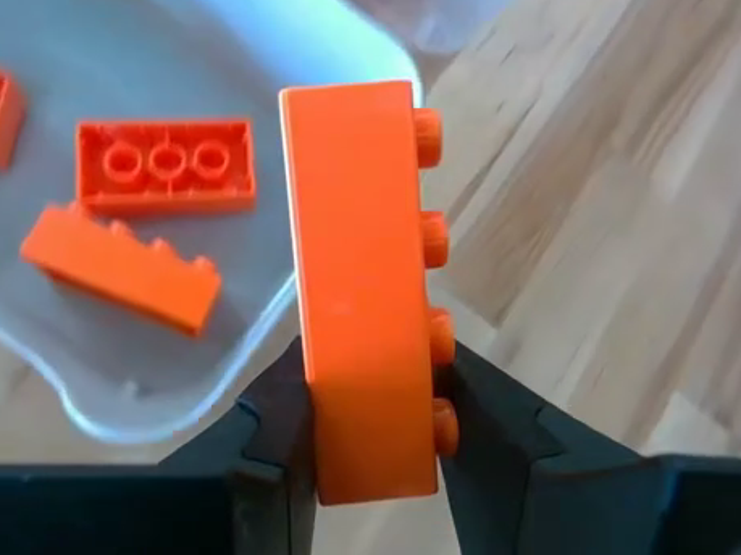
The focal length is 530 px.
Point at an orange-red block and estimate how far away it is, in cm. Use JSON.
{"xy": [362, 286], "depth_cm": 8.3}
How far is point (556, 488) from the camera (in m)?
0.062
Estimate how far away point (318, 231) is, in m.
0.082
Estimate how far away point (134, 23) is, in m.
0.223
